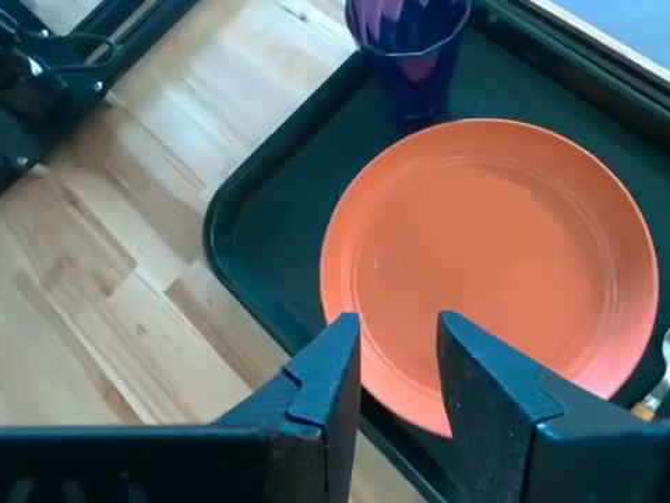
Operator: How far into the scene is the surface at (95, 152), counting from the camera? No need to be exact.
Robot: 0.49 m.
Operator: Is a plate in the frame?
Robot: Yes.
